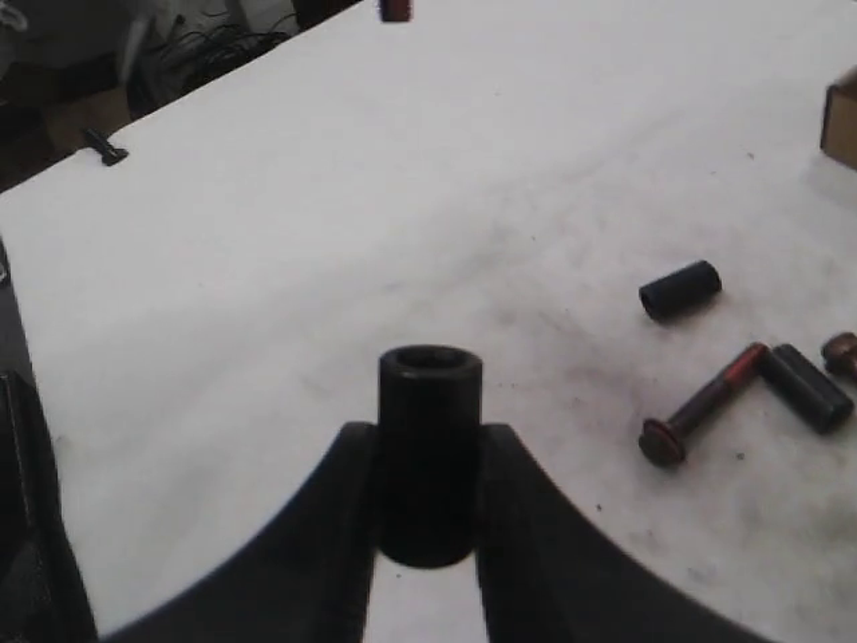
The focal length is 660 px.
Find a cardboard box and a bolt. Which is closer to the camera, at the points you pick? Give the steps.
Cardboard box: pixel (834, 130), depth: about 35.6 cm
Bolt: pixel (837, 348), depth: about 27.5 cm
Comparison: 27.5 < 35.6
Closer to the camera: bolt
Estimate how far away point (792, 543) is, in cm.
24.1
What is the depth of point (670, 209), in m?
0.38
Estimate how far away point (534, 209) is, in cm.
40.5
